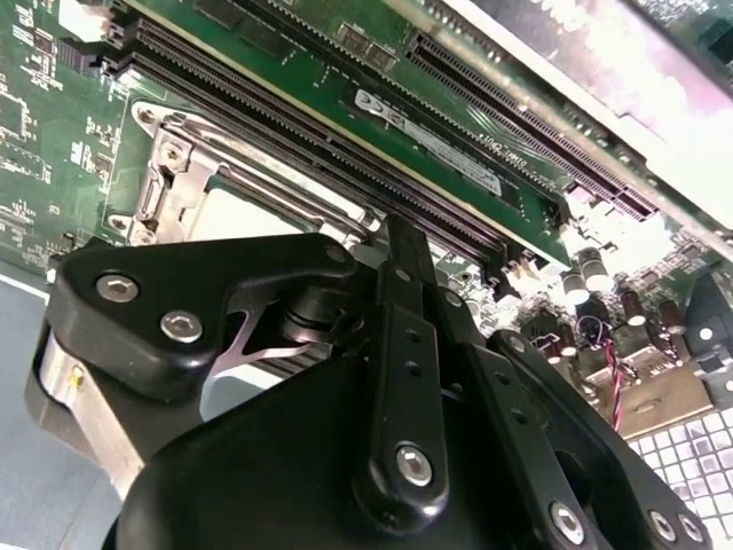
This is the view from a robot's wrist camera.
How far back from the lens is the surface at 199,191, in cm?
15.6 cm from the camera.
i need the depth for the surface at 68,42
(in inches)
About 4.5 in.
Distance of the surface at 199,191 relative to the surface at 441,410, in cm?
I'd say 11.8 cm.
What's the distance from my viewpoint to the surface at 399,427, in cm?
6.7 cm or so.
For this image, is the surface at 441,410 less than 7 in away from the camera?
yes
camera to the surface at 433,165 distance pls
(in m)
0.116 m or so.
